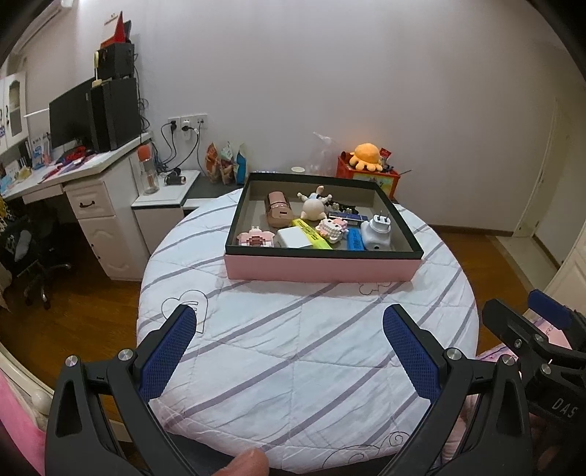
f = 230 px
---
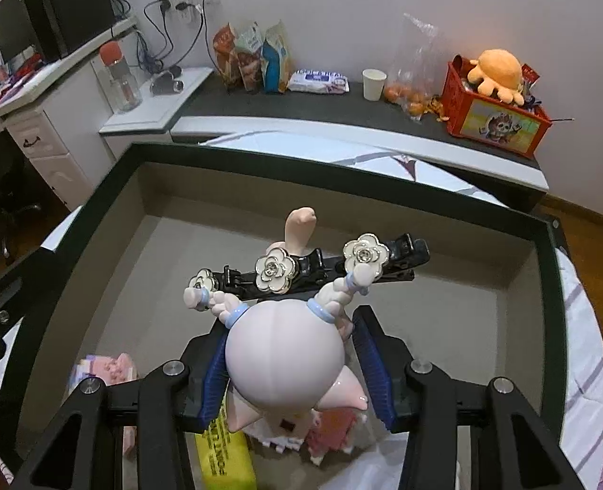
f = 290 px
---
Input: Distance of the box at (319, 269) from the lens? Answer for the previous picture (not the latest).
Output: I'd say 29.9 cm.
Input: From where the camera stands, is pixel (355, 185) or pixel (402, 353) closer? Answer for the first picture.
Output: Pixel (402, 353) is nearer.
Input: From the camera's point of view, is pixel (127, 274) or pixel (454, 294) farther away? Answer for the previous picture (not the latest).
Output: Probably pixel (127, 274).
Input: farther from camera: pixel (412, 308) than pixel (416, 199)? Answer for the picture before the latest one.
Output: No.
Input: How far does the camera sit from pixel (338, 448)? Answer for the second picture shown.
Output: 10.8 cm.
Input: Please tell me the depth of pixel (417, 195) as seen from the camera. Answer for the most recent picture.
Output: Estimated at 15.2 cm.
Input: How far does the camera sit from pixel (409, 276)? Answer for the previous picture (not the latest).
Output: It's about 31.4 cm away.
